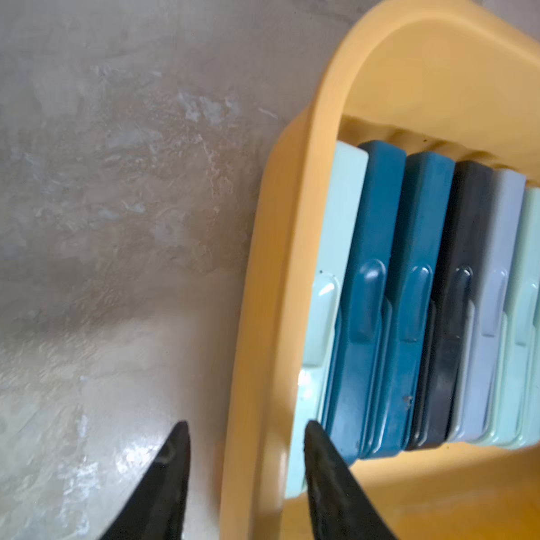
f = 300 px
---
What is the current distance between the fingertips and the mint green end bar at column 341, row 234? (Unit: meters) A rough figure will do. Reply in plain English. The separation between the fingertips and the mint green end bar at column 341, row 234 measures 0.07 metres.
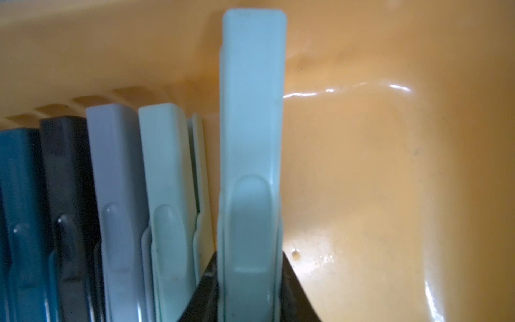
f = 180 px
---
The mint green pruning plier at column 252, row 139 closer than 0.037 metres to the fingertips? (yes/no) No
